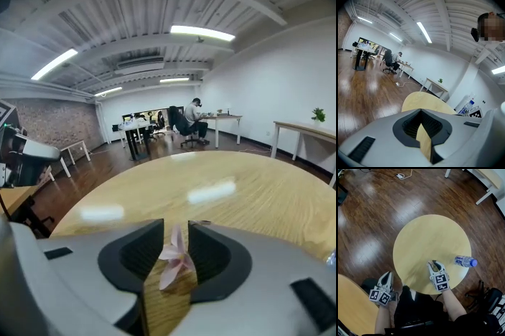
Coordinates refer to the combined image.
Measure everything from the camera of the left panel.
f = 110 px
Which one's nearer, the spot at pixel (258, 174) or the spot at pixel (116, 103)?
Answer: the spot at pixel (258, 174)
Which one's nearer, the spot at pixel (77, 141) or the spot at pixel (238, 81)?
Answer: the spot at pixel (238, 81)
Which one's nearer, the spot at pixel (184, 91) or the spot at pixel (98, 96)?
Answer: the spot at pixel (98, 96)
